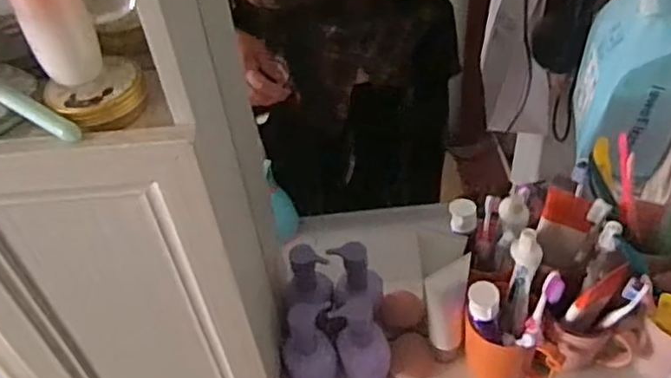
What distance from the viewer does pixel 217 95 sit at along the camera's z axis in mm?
504

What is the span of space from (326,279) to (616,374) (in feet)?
1.22

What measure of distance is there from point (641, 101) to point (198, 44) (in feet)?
1.73

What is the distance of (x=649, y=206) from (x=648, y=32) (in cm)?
20.7

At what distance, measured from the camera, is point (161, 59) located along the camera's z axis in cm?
39.8

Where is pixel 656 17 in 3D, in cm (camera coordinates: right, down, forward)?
(37.6, -20.0, 71.9)

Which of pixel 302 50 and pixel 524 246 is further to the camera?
pixel 302 50

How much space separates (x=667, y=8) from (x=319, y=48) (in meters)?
0.48

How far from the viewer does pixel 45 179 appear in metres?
0.45

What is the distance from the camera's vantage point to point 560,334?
0.67 m

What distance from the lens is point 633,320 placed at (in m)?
0.69

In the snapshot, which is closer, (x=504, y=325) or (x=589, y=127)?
(x=504, y=325)

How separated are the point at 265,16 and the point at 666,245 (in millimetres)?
630

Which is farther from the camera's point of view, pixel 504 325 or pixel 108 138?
pixel 504 325

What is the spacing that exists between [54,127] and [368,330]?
41.4 cm

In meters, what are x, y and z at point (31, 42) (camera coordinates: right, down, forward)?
(-0.199, -0.096, 0.417)

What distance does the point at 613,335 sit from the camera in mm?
682

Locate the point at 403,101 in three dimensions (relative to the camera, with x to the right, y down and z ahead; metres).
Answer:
(0.114, -0.147, 1.042)

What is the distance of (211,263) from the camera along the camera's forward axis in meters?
0.51

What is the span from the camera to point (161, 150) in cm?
43.3

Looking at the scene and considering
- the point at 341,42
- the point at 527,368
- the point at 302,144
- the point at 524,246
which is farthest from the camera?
the point at 302,144

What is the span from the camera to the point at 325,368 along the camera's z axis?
72.9cm

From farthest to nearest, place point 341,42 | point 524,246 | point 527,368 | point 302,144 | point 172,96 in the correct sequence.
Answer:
point 302,144, point 341,42, point 527,368, point 524,246, point 172,96
